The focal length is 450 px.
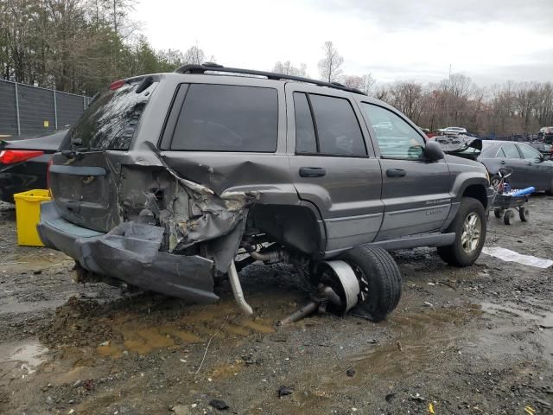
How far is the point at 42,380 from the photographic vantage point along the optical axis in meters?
2.85

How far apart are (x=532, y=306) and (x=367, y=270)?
6.52ft

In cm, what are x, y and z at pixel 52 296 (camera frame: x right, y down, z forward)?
(-217, 86, 434)

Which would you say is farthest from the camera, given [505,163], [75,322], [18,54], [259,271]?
[18,54]

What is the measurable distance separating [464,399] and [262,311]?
1.84m

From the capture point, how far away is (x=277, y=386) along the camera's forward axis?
2.89 metres

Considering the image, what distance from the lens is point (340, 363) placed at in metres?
3.20

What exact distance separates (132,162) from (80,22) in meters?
24.4

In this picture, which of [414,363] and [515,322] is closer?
[414,363]

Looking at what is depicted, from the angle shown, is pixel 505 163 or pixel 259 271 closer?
pixel 259 271

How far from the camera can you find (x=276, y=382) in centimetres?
293

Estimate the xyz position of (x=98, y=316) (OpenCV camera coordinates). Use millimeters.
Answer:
(-1529, 929, 3840)

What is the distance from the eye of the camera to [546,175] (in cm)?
1282

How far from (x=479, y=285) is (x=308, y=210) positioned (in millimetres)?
2633

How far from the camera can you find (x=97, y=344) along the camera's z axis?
3.35 m

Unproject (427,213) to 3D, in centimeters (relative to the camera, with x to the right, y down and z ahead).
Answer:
(162, 6, 483)

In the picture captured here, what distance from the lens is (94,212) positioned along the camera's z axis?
10.9ft

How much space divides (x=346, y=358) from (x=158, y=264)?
4.99ft

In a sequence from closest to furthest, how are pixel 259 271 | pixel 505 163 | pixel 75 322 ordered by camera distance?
pixel 75 322 < pixel 259 271 < pixel 505 163

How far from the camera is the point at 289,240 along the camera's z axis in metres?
3.86

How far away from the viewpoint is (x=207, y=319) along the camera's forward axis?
3.86m

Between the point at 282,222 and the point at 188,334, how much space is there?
3.90 feet

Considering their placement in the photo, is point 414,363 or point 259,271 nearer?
point 414,363
